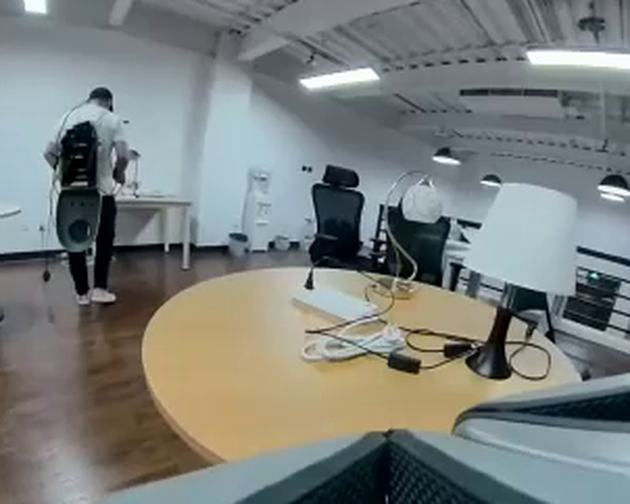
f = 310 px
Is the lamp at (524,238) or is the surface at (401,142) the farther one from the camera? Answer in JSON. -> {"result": "surface at (401,142)"}
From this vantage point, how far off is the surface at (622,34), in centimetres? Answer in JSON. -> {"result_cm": 164.7}
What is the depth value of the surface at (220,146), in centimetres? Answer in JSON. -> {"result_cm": 417.3}
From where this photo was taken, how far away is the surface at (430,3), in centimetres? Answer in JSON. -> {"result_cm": 246.2}
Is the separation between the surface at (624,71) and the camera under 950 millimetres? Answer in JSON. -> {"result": false}
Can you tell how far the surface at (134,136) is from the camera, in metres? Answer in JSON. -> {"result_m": 3.624}
